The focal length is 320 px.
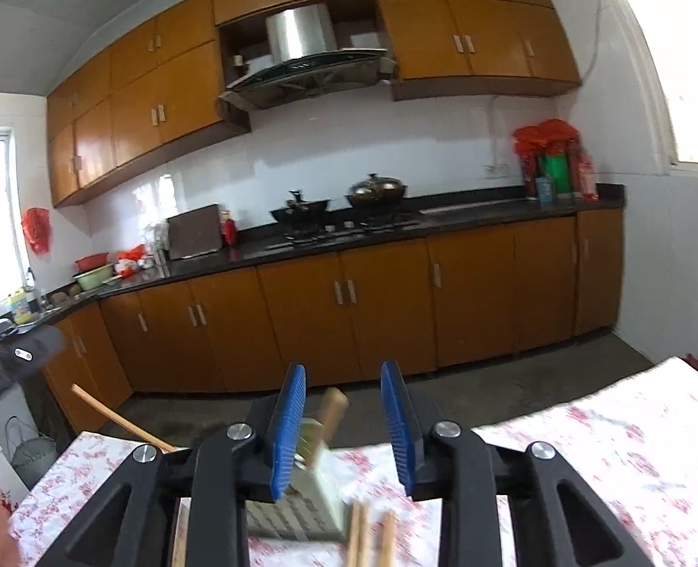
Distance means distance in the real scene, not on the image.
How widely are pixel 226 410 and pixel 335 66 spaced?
1.782 meters

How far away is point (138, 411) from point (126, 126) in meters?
1.696

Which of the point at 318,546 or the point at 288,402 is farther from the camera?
the point at 318,546

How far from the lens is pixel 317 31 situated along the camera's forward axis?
4.076ft

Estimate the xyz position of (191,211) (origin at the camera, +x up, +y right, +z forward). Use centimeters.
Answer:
(45.8, -98.3, 179.3)

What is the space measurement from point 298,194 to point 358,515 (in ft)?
4.323

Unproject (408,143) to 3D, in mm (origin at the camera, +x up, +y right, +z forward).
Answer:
(792, 337, 1671)

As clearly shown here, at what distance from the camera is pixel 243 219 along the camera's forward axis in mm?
1838

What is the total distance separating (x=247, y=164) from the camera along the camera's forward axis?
5.742 feet

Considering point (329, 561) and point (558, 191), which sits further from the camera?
point (558, 191)

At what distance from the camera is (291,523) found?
251 mm

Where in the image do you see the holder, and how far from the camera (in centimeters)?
[308,512], 24.2 centimeters

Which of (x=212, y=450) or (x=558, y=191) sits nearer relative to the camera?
(x=212, y=450)

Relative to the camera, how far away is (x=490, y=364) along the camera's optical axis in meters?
1.467

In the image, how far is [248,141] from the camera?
5.617 feet

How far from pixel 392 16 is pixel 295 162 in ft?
3.270

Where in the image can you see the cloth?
[368,564]

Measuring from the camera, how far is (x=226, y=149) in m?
1.730

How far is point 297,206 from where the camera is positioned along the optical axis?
4.510 ft
